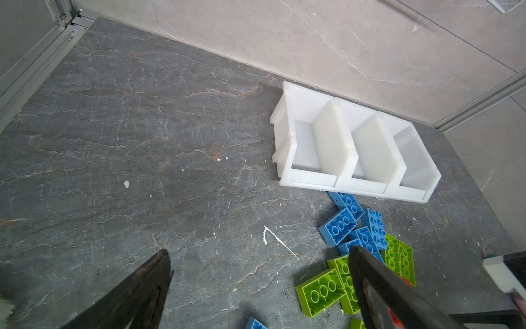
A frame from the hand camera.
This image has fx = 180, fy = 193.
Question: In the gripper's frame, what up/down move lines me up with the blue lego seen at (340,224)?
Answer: 15.1 cm down.

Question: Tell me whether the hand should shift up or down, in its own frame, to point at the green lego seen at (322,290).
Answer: Down.

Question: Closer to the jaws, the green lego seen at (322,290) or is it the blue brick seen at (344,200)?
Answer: The green lego.

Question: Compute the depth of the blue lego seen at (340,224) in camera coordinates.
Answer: Around 31.6 cm.

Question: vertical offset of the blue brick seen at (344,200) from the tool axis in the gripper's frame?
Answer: 13.4 cm down.

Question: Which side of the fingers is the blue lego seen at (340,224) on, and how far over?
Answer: 13.7 cm right.

